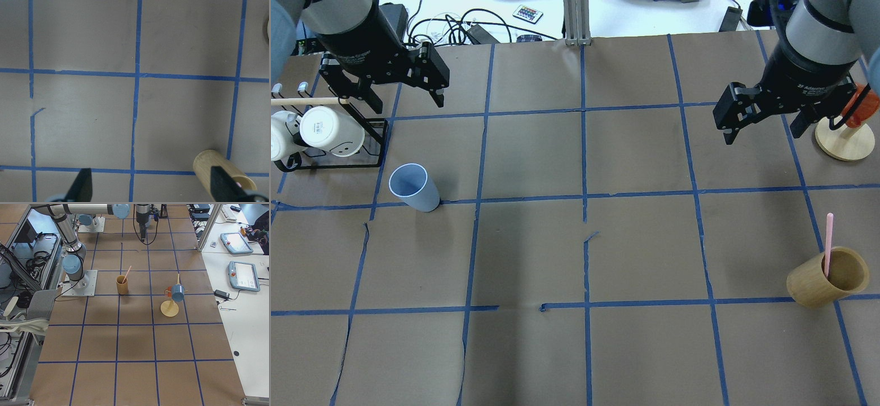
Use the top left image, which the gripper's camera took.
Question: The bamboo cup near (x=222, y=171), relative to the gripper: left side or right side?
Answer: Right

